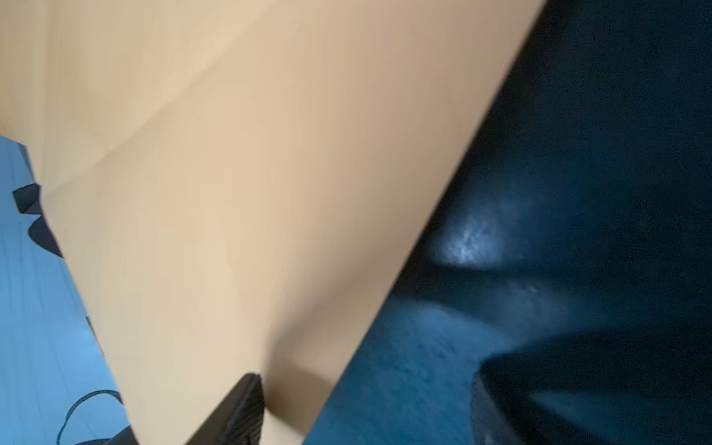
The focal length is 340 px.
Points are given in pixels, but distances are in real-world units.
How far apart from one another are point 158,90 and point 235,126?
0.118 ft

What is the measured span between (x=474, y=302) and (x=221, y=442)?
63 millimetres

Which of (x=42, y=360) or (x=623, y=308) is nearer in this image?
(x=623, y=308)

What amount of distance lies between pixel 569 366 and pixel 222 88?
4.02 inches

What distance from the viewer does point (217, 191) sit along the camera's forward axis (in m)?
0.10

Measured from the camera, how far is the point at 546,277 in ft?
0.23

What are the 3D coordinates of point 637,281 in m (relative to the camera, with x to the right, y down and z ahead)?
(0.052, 0.010, 0.063)

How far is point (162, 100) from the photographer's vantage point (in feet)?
0.33

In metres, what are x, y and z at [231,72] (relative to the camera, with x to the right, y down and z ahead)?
(-0.031, -0.035, 0.081)

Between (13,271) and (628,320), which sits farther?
(13,271)

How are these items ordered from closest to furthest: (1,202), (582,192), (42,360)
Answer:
1. (582,192)
2. (1,202)
3. (42,360)

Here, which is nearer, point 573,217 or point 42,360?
point 573,217

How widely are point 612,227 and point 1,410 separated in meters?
0.78

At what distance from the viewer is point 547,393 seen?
8.1 cm

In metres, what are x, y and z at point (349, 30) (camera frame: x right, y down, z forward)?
(-0.001, -0.034, 0.062)

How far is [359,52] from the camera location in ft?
0.20

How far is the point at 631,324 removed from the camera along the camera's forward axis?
0.07 metres

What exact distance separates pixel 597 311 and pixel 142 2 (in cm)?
13.5

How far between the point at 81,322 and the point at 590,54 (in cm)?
74.4

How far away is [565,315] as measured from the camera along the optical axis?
0.07 m

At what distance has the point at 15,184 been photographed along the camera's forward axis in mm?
493

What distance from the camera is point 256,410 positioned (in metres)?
0.09

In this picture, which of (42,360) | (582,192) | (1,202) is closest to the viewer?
(582,192)
